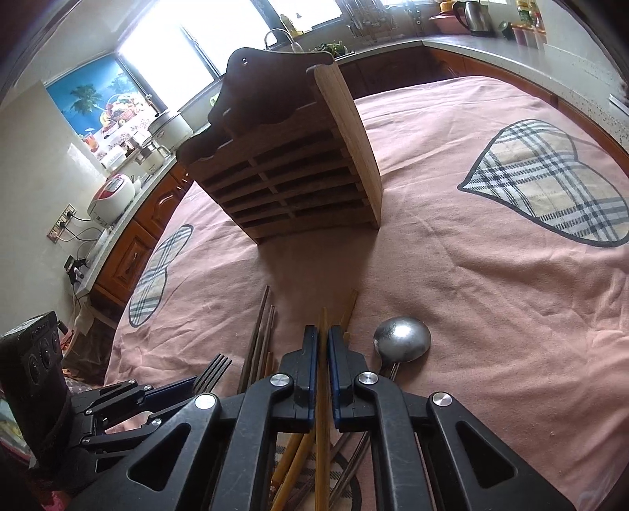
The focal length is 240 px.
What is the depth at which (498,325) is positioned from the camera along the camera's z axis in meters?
0.111

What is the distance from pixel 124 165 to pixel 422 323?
1922 millimetres

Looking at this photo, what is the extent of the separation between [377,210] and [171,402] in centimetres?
22.6

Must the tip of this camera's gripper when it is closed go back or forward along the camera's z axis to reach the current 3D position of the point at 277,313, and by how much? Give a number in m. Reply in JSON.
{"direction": "forward", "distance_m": 0.061}

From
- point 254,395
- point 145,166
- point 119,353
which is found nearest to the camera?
point 254,395

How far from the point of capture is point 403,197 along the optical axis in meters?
0.205

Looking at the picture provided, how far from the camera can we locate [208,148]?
188mm

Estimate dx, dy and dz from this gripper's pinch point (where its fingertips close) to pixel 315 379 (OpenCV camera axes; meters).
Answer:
(-0.003, 0.002, -0.049)

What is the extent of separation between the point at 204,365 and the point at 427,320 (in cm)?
18.8

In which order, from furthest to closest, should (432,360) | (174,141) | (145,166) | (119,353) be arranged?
(174,141), (145,166), (119,353), (432,360)

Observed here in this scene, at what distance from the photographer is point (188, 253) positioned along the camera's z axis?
32.2cm

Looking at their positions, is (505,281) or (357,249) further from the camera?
(357,249)

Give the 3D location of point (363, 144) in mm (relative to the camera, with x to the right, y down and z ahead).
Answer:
(34, -99, 171)

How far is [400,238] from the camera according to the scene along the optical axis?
182 mm

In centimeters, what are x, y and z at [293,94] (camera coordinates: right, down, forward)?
(-2.1, -13.9, 15.6)

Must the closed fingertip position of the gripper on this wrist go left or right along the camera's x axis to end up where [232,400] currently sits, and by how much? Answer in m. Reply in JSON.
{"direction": "left", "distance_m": 0.031}

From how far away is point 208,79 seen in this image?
142.7 centimetres

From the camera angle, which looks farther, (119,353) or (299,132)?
(119,353)

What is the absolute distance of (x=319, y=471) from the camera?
3.46 inches

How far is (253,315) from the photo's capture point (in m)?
0.201

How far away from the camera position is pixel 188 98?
157.0cm

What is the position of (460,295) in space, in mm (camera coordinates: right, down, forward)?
(89, 16, 134)

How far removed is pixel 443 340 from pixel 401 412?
79 millimetres

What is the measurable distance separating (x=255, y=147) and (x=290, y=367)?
146 millimetres

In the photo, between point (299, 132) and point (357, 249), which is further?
point (357, 249)

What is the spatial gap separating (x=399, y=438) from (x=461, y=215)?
0.170 metres

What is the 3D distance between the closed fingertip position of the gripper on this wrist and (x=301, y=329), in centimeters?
4.6
